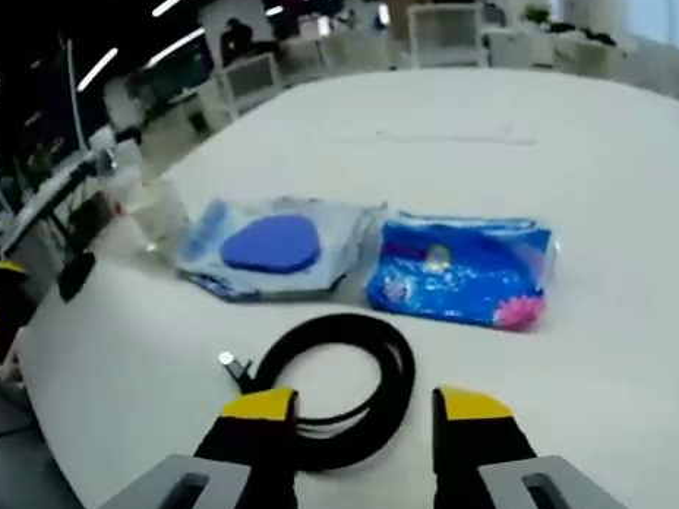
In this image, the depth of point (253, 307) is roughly 10 inches.
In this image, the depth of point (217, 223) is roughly 13 inches.
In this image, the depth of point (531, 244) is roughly 7 inches.
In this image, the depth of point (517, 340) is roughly 7 inches.
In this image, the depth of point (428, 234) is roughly 9 inches.
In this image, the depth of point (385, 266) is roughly 9 inches.
